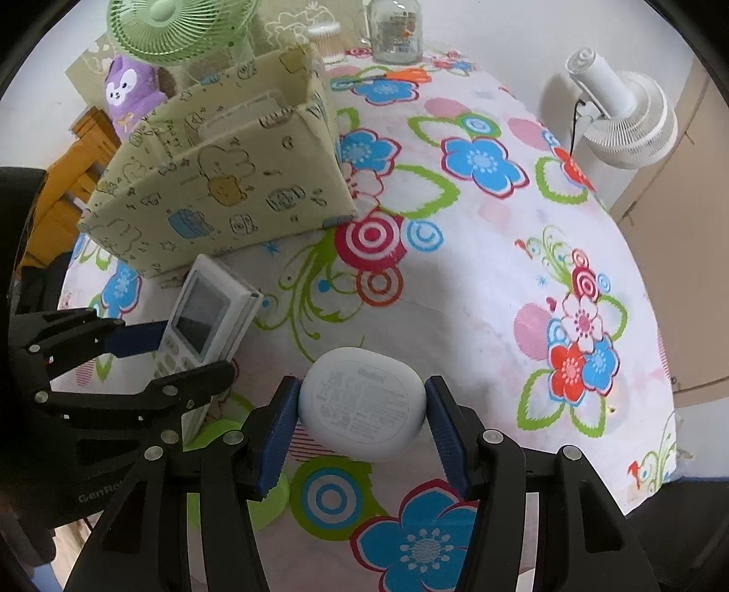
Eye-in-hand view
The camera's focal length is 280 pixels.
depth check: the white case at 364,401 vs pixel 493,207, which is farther pixel 493,207
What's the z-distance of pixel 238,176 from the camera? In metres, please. 0.130 m
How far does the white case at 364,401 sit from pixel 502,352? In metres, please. 0.100 m
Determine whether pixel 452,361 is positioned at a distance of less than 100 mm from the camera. nope
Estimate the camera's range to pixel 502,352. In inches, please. 6.0 in
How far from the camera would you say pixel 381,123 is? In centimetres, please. 23.8 cm
